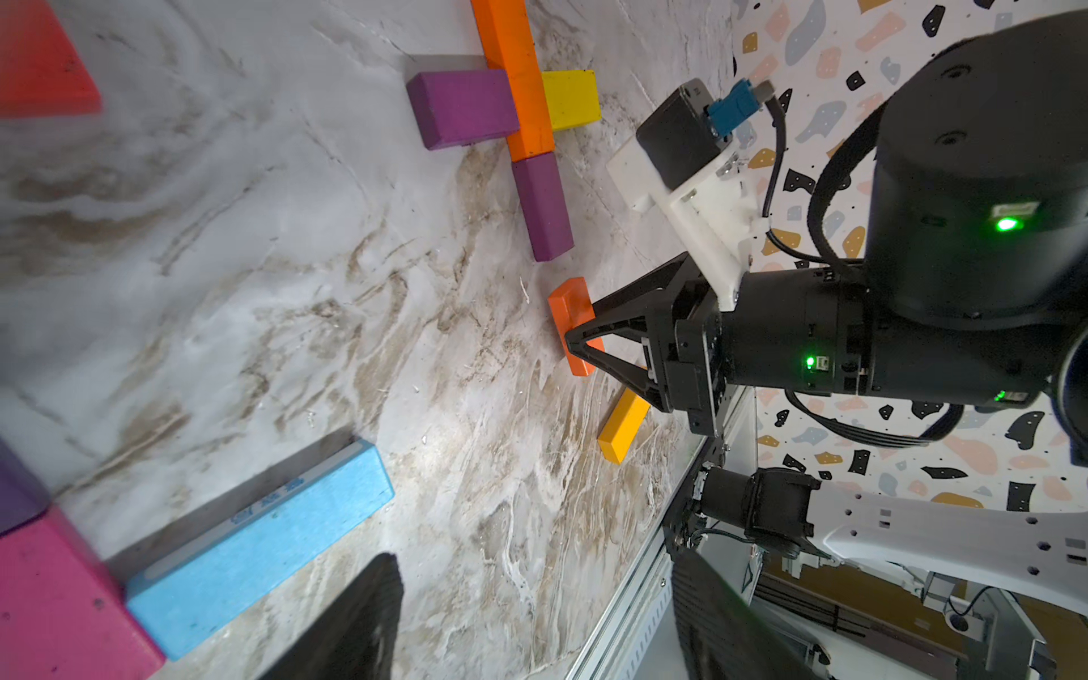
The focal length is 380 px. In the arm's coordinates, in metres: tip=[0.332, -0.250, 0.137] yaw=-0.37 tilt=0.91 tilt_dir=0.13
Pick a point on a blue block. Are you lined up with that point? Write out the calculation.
Blue block: pixel (187, 596)
Spot straight below the gripper: (353, 463)
Error right in the image: about -0.056 m
Error up in the image: about -0.028 m
Image right, in the arm's axes = (cos(yaw), sin(yaw)) = (cos(-0.37), sin(-0.37)) = (0.932, -0.362)
Image up, in the arm's axes = (-sin(yaw), cos(yaw)) = (0.362, 0.932)
Move = error right * image right + error up * image up = -0.056 * (0.932, -0.362) + (-0.028) * (0.362, 0.932) = (-0.062, -0.006) m
Target = tip + move = (0.332, -0.250) + (-0.062, -0.006) = (0.270, -0.256) m
Length of the move = sqrt((-0.062)^2 + (-0.006)^2) = 0.062 m
Lined up (within 0.02 m)? 0.062 >= 0.02, so no
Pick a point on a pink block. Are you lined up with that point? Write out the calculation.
Pink block: pixel (85, 617)
Spot straight below the gripper: (353, 463)
Error right in the image: about -0.078 m
Error up in the image: about -0.023 m
Image right, in the arm's axes = (cos(yaw), sin(yaw)) = (cos(-0.37), sin(-0.37)) = (0.932, -0.362)
Image up, in the arm's axes = (-sin(yaw), cos(yaw)) = (0.362, 0.932)
Move = error right * image right + error up * image up = -0.078 * (0.932, -0.362) + (-0.023) * (0.362, 0.932) = (-0.081, 0.007) m
Target = tip + move = (0.332, -0.250) + (-0.081, 0.007) = (0.251, -0.243) m
Length of the move = sqrt((-0.081)^2 + 0.007^2) = 0.081 m
Lined up (within 0.02 m)? 0.081 >= 0.02, so no
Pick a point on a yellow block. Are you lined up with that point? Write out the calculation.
Yellow block: pixel (568, 86)
Spot straight below the gripper: (353, 463)
Error right in the image: about 0.144 m
Error up in the image: about 0.203 m
Image right, in the arm's axes = (cos(yaw), sin(yaw)) = (cos(-0.37), sin(-0.37)) = (0.932, -0.362)
Image up, in the arm's axes = (-sin(yaw), cos(yaw)) = (0.362, 0.932)
Move = error right * image right + error up * image up = 0.144 * (0.932, -0.362) + 0.203 * (0.362, 0.932) = (0.208, 0.137) m
Target = tip + move = (0.332, -0.250) + (0.208, 0.137) = (0.540, -0.113) m
Length of the move = sqrt(0.208^2 + 0.137^2) = 0.249 m
Lined up (within 0.02 m)? 0.249 >= 0.02, so no
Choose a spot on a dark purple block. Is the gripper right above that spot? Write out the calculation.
Dark purple block: pixel (462, 102)
Spot straight below the gripper: (353, 463)
Error right in the image: about 0.059 m
Error up in the image: about 0.161 m
Image right, in the arm's axes = (cos(yaw), sin(yaw)) = (cos(-0.37), sin(-0.37)) = (0.932, -0.362)
Image up, in the arm's axes = (-sin(yaw), cos(yaw)) = (0.362, 0.932)
Move = error right * image right + error up * image up = 0.059 * (0.932, -0.362) + 0.161 * (0.362, 0.932) = (0.113, 0.129) m
Target = tip + move = (0.332, -0.250) + (0.113, 0.129) = (0.445, -0.121) m
Length of the move = sqrt(0.113^2 + 0.129^2) = 0.171 m
Lined up (within 0.02 m)? 0.171 >= 0.02, so no
